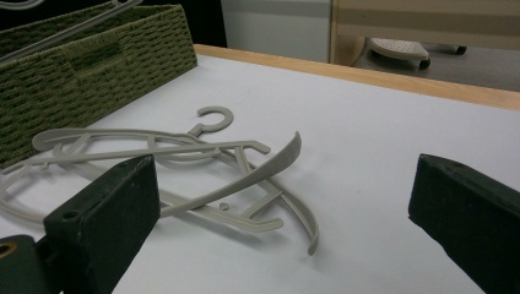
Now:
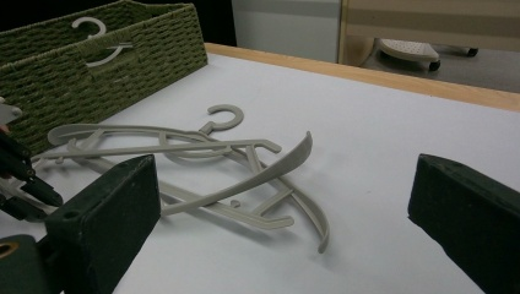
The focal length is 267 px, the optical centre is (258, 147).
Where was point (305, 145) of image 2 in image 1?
[294, 145]
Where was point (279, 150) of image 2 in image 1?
[268, 151]
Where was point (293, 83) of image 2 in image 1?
[283, 84]
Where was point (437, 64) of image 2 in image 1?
[427, 62]
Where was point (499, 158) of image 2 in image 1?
[486, 155]
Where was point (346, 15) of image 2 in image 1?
[337, 15]
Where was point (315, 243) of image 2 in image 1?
[305, 244]
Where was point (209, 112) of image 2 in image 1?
[198, 114]
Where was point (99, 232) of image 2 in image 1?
on the gripper
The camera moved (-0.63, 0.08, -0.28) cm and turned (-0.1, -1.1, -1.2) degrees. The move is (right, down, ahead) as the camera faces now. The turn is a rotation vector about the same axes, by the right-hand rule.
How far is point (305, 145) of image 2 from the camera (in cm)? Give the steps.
Match in image 1: (294, 145)
Lens distortion: small
Without the rotation = (294, 145) rotated by (0.1, 1.1, 1.2) degrees = (299, 145)
Shift in x = 299 - 305 = -6 px, too small to triangulate
Estimated depth: about 27.4 cm
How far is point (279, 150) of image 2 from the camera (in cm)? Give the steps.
Match in image 1: (268, 151)
Lens distortion: small
Without the rotation = (268, 151) rotated by (0.1, 1.1, 1.2) degrees = (273, 151)
Shift in x = 273 - 279 = -6 px, too small to triangulate
Estimated depth: about 32.0 cm
